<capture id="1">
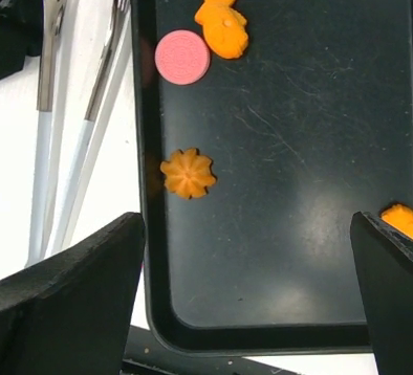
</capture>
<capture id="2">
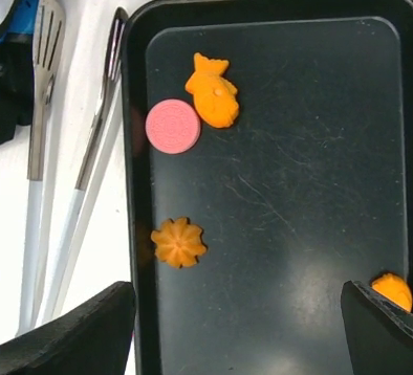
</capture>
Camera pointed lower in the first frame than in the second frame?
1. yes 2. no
1
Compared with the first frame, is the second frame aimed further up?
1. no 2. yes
2
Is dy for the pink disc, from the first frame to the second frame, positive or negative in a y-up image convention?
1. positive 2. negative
2
